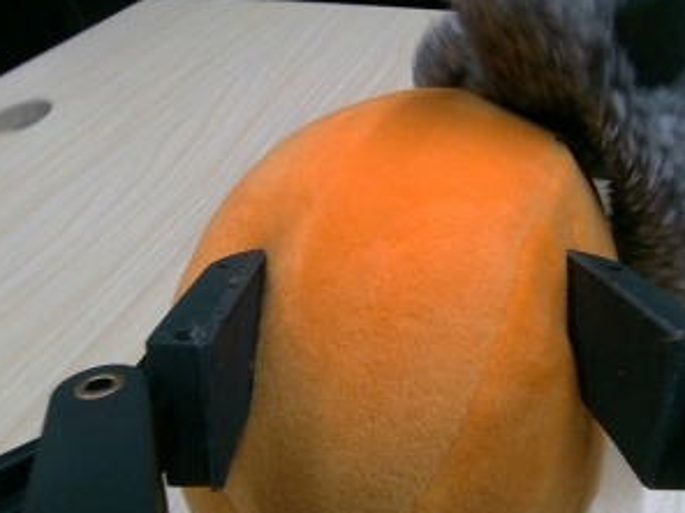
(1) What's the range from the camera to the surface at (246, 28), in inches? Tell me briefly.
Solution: The surface at (246, 28) is at a depth of 18.3 in.
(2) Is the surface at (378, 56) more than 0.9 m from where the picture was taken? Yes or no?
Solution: no
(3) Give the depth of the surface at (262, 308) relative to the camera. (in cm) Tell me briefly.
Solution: From where the picture was taken, the surface at (262, 308) is about 9.1 cm away.
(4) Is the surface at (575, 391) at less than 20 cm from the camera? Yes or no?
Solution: yes
